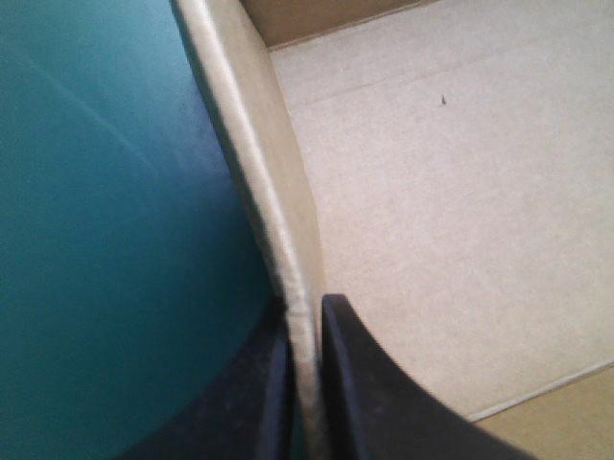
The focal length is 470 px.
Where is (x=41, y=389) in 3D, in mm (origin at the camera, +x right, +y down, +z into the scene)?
(-102, 72, 187)

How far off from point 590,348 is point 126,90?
23.3 centimetres

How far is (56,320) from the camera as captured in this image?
18.7 centimetres

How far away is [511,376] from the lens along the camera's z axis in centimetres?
21.7

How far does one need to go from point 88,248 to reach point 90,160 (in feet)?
0.11

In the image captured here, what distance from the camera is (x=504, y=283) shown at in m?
0.22

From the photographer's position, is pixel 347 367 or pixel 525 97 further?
pixel 525 97

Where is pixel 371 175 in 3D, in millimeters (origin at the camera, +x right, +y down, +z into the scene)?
(29, -13, 203)

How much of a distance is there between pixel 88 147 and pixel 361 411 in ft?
0.51

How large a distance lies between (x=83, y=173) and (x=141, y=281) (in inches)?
1.87

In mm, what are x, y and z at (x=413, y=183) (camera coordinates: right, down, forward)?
(47, -10, 206)

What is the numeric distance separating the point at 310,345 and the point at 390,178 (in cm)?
12.1

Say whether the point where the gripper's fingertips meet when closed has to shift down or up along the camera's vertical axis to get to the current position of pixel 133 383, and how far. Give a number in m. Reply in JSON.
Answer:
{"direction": "down", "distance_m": 0.039}

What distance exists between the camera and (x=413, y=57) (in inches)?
7.97

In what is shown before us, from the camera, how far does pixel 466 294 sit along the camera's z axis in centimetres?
21.3

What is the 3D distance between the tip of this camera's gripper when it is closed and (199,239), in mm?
86

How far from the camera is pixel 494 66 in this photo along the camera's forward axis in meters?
0.21

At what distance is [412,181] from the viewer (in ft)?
0.68

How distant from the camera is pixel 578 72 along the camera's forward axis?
21.3cm

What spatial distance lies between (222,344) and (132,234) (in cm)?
5.7

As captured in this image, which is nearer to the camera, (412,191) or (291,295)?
(291,295)

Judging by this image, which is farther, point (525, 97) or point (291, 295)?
point (525, 97)

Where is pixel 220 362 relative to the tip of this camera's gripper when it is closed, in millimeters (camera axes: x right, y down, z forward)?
(-36, 32, 75)

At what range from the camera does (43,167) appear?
18.4cm

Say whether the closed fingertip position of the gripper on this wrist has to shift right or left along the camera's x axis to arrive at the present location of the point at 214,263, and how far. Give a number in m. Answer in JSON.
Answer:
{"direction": "left", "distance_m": 0.038}
